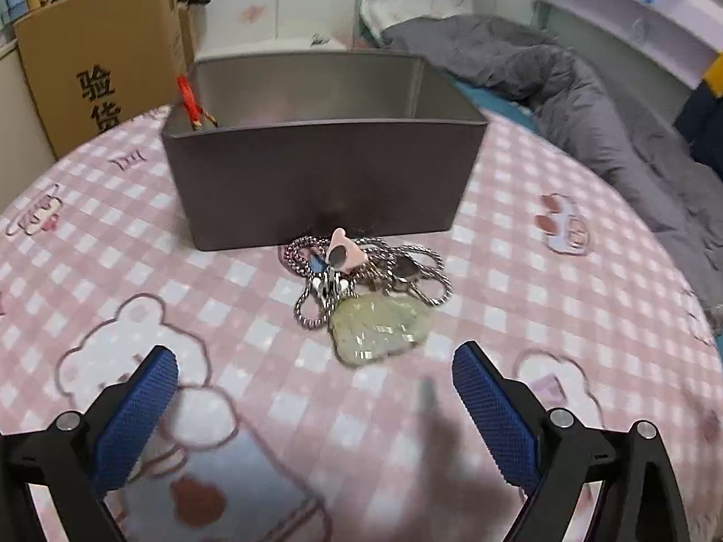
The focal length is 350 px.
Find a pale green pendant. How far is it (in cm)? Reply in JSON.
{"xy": [377, 333], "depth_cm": 14.2}
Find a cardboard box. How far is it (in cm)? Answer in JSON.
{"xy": [103, 64], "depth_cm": 71.7}
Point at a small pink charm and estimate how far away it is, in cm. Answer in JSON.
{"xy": [344, 247], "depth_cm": 15.7}
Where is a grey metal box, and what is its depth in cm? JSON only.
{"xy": [323, 183], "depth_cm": 15.0}
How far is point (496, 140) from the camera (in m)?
0.251
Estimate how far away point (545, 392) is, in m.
0.123
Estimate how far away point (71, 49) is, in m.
0.645
